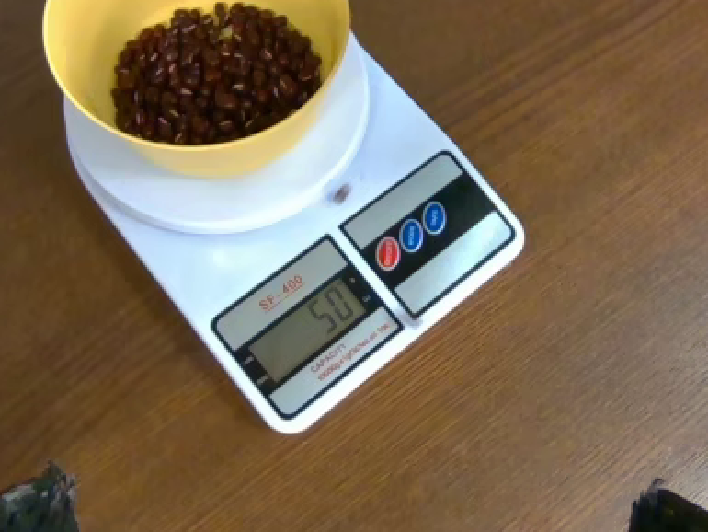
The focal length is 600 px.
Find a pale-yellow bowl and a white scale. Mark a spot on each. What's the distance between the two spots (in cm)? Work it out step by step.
Pale-yellow bowl: at (105, 6), depth ≈ 25.5 cm
White scale: at (309, 275), depth ≈ 27.2 cm
Difference in the image plane ≈ 14.4 cm
Depth difference = 27.2 - 25.5 = 1.7 cm
Straight-line distance = √(difference in the image plane² + depth difference²) = √(14.4² + 1.7²) = 14.5 cm
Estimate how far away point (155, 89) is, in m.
0.264
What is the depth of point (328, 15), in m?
0.250
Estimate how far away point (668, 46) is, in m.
0.345
